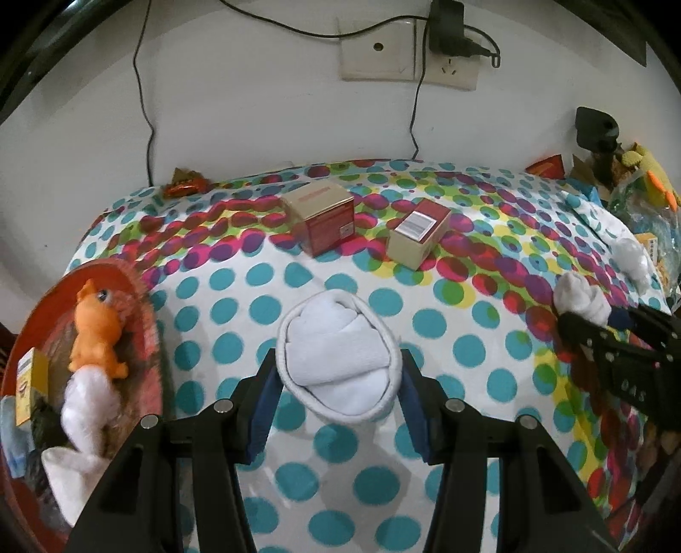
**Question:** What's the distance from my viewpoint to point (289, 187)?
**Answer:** Point (289, 187) appears at a camera distance of 287 millimetres.

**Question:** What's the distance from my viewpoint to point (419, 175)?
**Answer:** Point (419, 175) appears at a camera distance of 293 millimetres.

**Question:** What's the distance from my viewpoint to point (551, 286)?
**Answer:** Point (551, 286) appears at a camera distance of 183 millimetres.

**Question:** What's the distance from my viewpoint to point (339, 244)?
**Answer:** Point (339, 244) appears at a camera distance of 221 millimetres.

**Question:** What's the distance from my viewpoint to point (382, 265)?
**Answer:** Point (382, 265) appears at a camera distance of 205 millimetres.

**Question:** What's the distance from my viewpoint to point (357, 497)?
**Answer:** Point (357, 497) appears at a camera distance of 107 millimetres.

